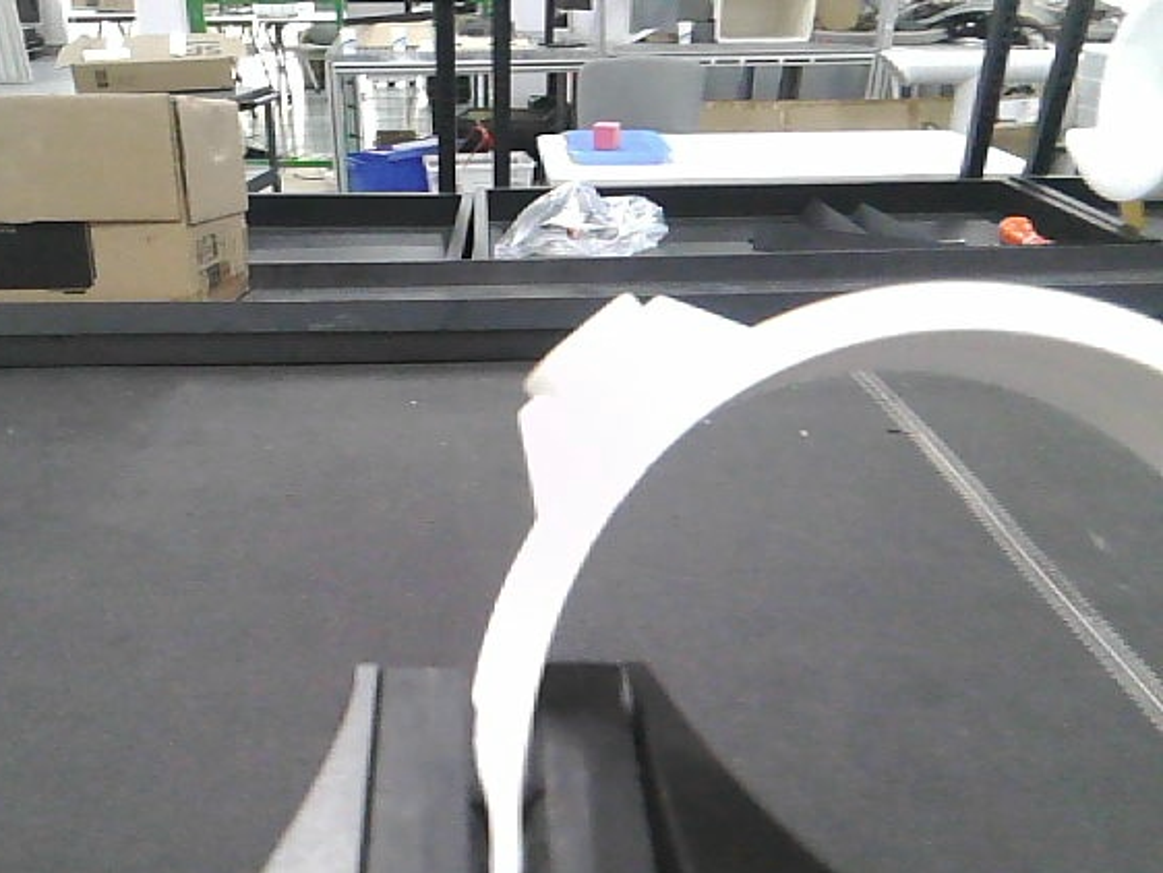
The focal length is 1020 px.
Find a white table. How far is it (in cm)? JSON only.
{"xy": [772, 147], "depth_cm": 251.6}
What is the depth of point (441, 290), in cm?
136.9
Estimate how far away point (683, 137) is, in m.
2.65
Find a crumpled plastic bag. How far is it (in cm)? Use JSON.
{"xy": [582, 218], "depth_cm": 184.1}
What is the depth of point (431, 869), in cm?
8.2
